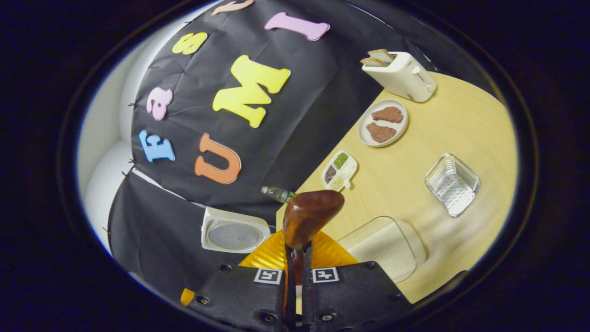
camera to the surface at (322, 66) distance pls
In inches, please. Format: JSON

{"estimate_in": 19.8}

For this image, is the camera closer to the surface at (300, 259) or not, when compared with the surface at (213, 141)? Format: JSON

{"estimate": true}

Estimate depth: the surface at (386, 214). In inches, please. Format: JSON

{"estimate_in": 12.3}

